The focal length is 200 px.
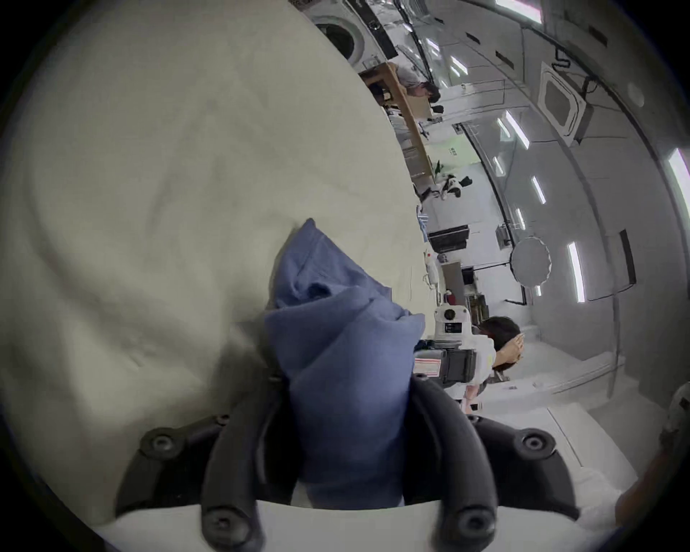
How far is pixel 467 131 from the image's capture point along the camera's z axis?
721.7 cm

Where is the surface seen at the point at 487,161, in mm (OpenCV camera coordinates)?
(6487, -5240, 6928)

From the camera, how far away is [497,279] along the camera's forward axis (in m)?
6.74

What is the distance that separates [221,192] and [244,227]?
0.069 ft

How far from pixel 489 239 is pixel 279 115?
933.7 centimetres

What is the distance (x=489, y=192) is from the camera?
6.87m

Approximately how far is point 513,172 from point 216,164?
989.4cm

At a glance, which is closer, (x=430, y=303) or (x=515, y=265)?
(x=430, y=303)

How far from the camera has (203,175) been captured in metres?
0.07

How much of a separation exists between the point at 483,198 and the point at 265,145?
9.57 meters

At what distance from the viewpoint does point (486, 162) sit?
6950 millimetres

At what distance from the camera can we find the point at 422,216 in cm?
85.2

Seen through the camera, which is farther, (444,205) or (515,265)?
(444,205)

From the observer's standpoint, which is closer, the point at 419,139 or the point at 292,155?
the point at 292,155

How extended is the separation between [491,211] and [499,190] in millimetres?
1188

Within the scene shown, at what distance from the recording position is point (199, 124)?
0.218 ft

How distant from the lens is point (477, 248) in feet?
23.96

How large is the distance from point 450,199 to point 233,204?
194.76 inches

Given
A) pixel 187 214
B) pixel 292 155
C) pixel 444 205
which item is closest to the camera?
pixel 187 214

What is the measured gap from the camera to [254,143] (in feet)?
0.33

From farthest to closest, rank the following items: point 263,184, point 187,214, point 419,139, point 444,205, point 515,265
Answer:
1. point 444,205
2. point 515,265
3. point 419,139
4. point 263,184
5. point 187,214

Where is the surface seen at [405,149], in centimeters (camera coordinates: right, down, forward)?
(84.5, -177.4, 243.5)

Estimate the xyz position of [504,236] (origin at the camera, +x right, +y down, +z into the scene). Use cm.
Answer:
(687.4, -172.1, 701.3)
